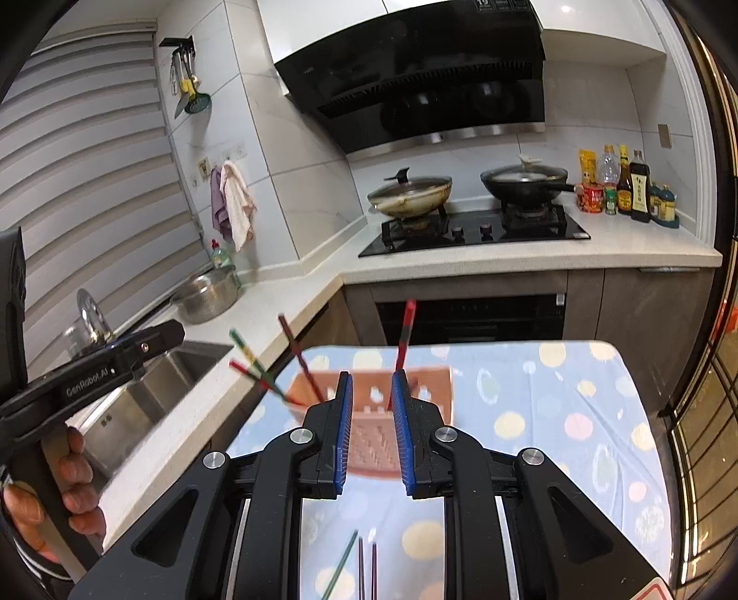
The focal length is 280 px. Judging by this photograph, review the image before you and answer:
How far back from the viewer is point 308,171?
0.968m

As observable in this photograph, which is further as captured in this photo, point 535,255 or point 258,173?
point 258,173

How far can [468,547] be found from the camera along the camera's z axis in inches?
1.59

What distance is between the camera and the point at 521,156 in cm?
75.3

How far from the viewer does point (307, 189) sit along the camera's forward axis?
96.3 cm

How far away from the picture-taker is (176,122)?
2.510 ft

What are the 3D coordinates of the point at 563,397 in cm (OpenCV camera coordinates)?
(29.5, 13.2, 35.0)

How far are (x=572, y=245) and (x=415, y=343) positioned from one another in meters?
0.592

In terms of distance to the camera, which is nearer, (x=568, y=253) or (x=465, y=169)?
(x=568, y=253)

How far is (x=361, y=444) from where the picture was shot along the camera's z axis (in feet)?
0.975

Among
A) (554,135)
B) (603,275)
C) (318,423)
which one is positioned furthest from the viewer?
(554,135)

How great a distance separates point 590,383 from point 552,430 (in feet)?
0.385

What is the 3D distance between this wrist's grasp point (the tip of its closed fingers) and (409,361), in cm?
38.2

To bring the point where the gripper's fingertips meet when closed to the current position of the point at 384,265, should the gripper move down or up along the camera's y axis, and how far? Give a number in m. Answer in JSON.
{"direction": "up", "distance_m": 0.169}

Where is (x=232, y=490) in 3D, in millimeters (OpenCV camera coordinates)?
(-39, 51, 62)

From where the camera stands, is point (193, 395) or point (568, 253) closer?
point (193, 395)

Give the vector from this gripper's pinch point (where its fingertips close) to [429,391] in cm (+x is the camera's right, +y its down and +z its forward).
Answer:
(6.5, 5.5, 18.3)

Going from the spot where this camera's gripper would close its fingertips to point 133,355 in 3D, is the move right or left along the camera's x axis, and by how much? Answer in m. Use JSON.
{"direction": "left", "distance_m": 0.129}

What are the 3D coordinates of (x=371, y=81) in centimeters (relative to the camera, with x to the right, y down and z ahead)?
(0.1, -77.4, 74.1)

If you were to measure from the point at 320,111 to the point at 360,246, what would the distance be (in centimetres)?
57.4

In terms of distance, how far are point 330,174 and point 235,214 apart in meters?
0.460

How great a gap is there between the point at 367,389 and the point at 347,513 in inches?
6.69

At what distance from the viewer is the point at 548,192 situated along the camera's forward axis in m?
0.713

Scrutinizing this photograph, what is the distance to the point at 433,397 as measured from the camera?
31.5 cm

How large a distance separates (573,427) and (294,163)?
1055mm

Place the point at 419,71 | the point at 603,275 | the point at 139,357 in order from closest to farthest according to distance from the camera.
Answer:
the point at 139,357 < the point at 603,275 < the point at 419,71

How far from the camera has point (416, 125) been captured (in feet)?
3.171
